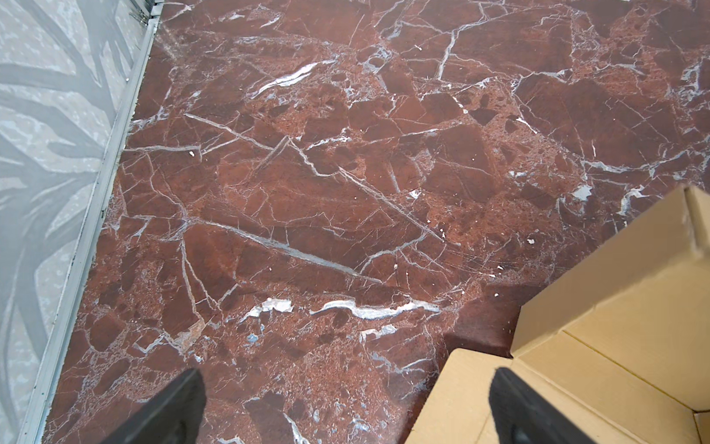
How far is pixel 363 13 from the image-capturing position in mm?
422

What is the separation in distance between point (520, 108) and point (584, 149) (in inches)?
3.16

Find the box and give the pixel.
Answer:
[635,335]

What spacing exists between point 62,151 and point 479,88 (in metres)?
0.545

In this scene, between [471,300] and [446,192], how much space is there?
109 millimetres

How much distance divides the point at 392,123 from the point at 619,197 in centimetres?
24.9

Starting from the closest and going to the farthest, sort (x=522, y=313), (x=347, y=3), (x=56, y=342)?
(x=522, y=313) → (x=56, y=342) → (x=347, y=3)

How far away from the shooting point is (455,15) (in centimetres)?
40.8

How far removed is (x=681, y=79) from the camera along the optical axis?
34.9cm

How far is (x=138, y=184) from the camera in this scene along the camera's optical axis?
35.6 centimetres

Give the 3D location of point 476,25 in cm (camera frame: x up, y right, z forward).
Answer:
(24.8, 16.5, 39.8)

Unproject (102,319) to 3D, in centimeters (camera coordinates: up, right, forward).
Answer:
(-9.7, -27.0, 30.5)

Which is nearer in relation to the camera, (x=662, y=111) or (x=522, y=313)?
(x=522, y=313)

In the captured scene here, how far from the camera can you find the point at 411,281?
296mm

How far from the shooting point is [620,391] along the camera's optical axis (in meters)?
0.240

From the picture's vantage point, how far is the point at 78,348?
0.974 ft

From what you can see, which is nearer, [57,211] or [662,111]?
[662,111]

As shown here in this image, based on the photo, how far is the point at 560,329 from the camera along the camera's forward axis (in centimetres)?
20.6
